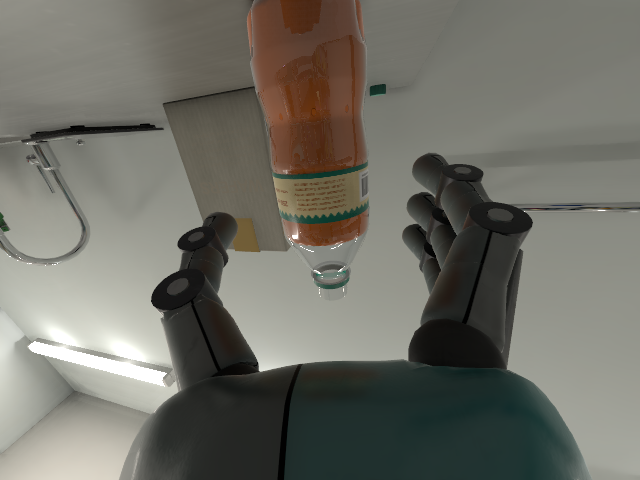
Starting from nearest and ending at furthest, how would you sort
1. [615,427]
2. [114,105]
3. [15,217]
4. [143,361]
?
[114,105] → [615,427] → [15,217] → [143,361]

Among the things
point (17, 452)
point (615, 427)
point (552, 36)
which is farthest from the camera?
point (17, 452)

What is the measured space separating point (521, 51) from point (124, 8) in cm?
57.1

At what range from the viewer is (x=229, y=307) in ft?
3.042

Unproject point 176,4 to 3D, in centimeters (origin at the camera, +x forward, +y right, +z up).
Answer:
(9.8, -6.0, 9.8)

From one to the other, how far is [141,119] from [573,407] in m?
1.367

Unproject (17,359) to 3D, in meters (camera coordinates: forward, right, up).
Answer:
(1.650, -2.104, -0.831)

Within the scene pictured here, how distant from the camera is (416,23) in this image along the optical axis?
15.1cm

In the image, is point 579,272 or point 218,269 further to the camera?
point 579,272

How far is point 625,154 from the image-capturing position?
1.402 ft

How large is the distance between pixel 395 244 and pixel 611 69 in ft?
1.527

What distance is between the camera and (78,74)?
0.170m

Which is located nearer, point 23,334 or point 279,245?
point 279,245

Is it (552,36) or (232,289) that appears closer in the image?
(552,36)

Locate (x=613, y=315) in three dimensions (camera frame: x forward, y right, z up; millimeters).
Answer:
(557, 689, -177)

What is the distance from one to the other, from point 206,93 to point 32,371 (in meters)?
2.663

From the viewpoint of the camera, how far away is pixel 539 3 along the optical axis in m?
0.376

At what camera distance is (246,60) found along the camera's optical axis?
18.4cm

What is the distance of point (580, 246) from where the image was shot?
51.1 centimetres

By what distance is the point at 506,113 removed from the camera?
0.446 metres

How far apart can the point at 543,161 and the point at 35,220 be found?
5.731ft

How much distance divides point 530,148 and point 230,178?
1.830 ft

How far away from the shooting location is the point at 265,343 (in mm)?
969
